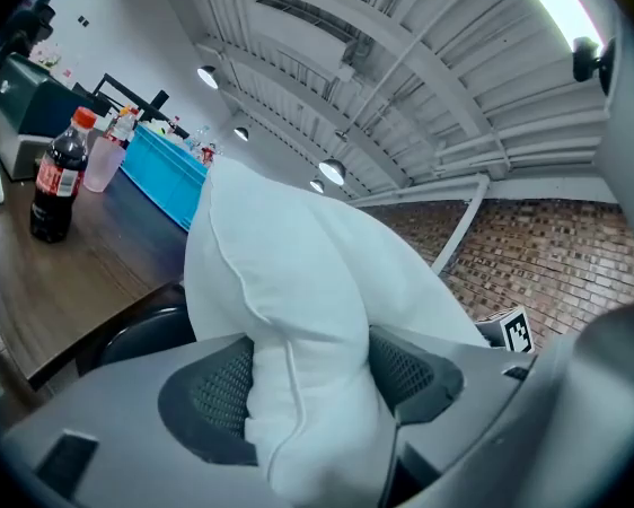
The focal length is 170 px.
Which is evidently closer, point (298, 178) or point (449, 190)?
point (449, 190)

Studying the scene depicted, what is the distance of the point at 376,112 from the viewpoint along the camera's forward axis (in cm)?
193.1

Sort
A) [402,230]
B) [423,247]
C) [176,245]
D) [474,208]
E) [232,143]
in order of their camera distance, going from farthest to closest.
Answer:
[232,143], [402,230], [423,247], [474,208], [176,245]

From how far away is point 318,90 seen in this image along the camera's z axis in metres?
2.22

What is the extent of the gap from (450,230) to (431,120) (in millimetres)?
1417

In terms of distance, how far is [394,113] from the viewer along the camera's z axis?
5.711ft

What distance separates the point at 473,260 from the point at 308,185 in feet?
14.73

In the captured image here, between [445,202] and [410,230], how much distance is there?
0.60m

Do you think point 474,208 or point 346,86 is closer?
point 474,208

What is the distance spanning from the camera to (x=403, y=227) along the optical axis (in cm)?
236.1

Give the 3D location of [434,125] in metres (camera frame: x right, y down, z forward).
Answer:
(1.499, -1.608, 1.560)

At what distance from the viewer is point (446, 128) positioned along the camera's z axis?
1467mm

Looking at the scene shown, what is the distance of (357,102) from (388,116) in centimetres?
57.7

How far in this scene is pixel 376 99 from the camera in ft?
5.52

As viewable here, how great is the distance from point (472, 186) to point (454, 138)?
2.232 ft

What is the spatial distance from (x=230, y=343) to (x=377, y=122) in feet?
10.34

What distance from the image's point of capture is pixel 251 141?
4.32 metres

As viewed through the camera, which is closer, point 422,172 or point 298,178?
point 422,172

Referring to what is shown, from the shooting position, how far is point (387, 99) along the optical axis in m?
1.52

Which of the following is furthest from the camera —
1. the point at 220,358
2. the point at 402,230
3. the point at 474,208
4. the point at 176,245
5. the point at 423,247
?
the point at 402,230

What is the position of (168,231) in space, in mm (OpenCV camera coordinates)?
(-365, -49, 342)

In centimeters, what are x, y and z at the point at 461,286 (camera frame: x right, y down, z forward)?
(120.3, 28.5, 116.0)

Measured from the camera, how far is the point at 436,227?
5.855 feet
